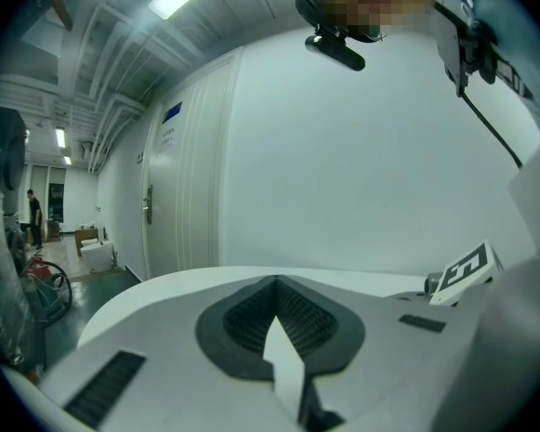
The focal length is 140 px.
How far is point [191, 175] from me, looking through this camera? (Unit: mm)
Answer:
744 mm.
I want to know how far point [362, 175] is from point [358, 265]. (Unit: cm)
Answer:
32.6 cm.
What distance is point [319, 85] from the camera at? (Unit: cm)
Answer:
44.5 cm.
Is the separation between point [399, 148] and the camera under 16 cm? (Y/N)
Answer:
N.
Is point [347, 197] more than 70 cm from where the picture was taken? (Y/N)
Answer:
N.
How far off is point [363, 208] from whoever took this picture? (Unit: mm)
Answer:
432 mm.
